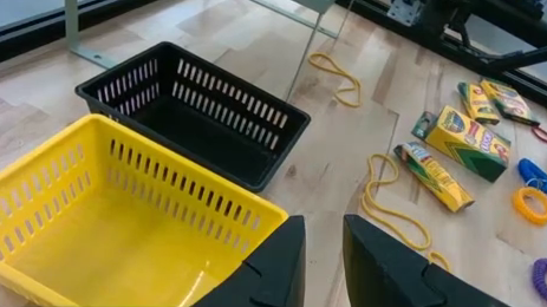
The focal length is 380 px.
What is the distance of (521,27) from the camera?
0.924m

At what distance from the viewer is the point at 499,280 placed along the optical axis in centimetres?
33.5

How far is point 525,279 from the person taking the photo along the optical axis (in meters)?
0.345

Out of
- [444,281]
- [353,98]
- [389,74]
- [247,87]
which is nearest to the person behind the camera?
[444,281]

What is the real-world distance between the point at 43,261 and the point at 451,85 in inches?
23.90

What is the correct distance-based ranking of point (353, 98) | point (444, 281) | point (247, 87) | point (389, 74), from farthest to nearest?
point (389, 74), point (353, 98), point (247, 87), point (444, 281)

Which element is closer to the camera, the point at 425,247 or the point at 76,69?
the point at 425,247

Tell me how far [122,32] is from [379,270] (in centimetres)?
45.1

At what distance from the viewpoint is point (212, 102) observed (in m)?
0.355

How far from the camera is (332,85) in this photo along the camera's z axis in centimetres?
50.3

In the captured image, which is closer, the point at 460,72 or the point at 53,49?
the point at 53,49

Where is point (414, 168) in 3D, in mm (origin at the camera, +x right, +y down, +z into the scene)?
(153, 16, 408)

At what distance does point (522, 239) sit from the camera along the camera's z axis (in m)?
0.388

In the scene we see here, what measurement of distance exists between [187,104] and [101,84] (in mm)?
86

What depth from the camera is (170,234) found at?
0.895 feet

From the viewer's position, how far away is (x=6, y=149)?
291 millimetres

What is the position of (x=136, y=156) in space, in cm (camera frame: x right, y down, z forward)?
(-9.1, 0.2, 25.9)

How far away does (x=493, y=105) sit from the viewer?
61.9 cm

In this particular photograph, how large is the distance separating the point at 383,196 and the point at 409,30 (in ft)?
1.502

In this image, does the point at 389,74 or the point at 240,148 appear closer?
the point at 240,148

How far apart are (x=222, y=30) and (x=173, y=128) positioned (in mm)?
225

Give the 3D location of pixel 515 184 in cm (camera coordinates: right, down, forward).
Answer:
(30.3, 3.9, 46.2)

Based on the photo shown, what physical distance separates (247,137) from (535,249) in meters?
0.320
